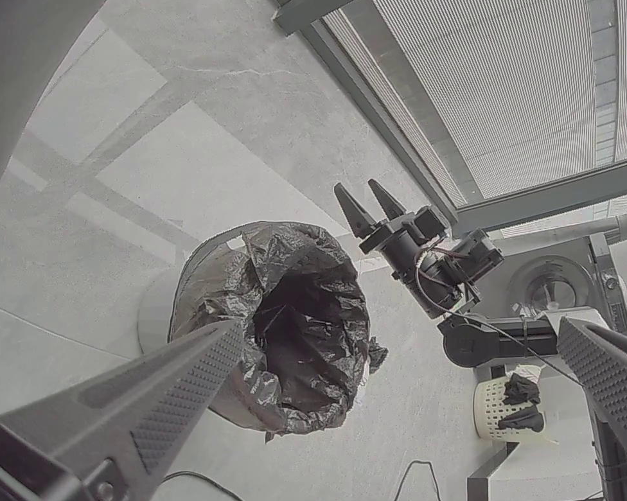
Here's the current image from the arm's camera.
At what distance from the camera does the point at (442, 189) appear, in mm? The depth is 1575 mm.
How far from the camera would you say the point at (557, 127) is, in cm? Its depth is about 106.4 cm.
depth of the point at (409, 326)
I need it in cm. Its depth is about 111.5 cm.
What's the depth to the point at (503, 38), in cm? The camera is 76.3 cm from the point at (503, 38).
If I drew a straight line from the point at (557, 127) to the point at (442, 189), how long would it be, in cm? Approximately 64.7 cm.
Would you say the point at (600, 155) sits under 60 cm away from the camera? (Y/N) N
